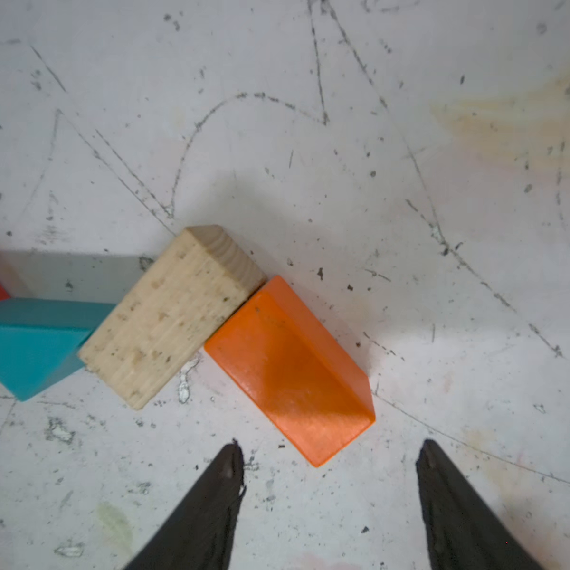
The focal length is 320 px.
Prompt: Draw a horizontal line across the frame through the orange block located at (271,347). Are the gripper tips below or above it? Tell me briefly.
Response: The gripper tips appear below the orange block located at (271,347) in the frame.

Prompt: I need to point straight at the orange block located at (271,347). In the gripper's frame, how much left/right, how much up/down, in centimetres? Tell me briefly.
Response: Move the gripper 1.9 centimetres left and 2.0 centimetres up.

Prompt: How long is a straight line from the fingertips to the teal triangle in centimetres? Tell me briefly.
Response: Around 11.2 centimetres to the teal triangle.

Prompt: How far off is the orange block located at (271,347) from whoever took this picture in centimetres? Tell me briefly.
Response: Somewhere near 10.9 centimetres.

